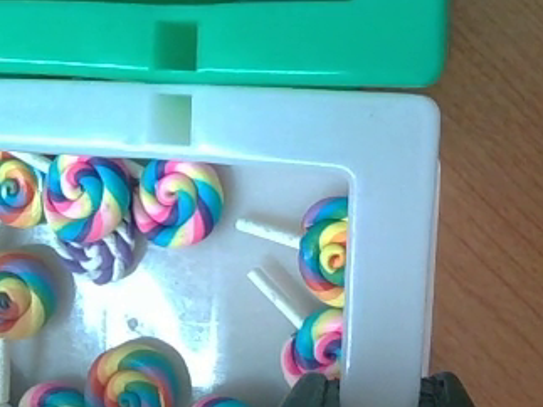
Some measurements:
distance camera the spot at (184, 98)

roughly 8.8 cm

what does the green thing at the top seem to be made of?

shiny hard plastic

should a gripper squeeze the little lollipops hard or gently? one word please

gently

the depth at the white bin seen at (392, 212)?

roughly 7.9 cm

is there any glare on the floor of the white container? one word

yes

